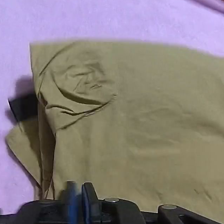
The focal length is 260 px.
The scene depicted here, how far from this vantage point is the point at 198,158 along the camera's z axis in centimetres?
17.3

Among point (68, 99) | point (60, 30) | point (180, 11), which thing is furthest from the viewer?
point (180, 11)

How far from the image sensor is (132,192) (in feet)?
0.50

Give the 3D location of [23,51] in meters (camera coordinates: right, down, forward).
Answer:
(-0.094, -0.066, 0.264)

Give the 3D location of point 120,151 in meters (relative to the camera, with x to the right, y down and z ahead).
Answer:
(0.006, 0.025, 0.165)

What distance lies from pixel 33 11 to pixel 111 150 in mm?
246

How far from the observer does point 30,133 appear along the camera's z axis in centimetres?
19.0

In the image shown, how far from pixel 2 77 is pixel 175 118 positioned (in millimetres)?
166

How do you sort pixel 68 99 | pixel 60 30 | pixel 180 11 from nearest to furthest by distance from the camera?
1. pixel 68 99
2. pixel 60 30
3. pixel 180 11

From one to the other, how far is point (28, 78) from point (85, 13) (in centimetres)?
14.5

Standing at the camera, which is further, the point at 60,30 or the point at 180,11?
the point at 180,11

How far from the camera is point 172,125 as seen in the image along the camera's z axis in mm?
181

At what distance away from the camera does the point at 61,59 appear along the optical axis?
0.617ft

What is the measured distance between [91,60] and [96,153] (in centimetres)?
7.4

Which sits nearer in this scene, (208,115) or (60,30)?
(208,115)

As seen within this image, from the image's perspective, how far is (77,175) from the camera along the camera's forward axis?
0.15 m

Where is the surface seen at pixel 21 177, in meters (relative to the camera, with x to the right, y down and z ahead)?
(-0.065, 0.048, 0.177)

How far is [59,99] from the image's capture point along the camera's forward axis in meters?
0.17

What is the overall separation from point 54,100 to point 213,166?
4.66 inches

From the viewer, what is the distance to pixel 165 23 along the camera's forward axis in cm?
34.8

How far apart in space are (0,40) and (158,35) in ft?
0.64

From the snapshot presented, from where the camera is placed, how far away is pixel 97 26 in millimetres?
316
